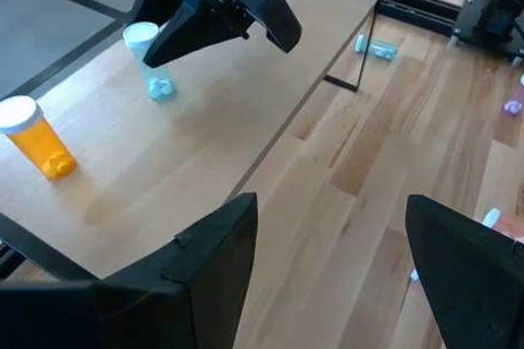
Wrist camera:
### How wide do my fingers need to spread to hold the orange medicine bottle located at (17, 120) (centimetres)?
roughly 2.4 centimetres

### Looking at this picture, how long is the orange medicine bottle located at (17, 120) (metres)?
roughly 0.064 metres

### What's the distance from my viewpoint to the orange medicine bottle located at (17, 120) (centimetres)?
roughly 22.5 centimetres

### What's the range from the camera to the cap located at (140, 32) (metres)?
roughly 0.277 metres

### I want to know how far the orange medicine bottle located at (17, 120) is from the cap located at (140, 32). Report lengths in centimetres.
roughly 10.3 centimetres

